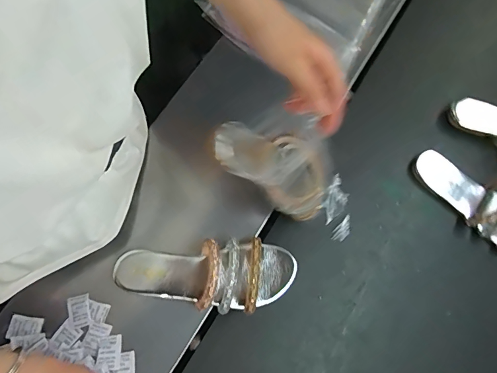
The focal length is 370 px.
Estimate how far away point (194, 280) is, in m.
0.46
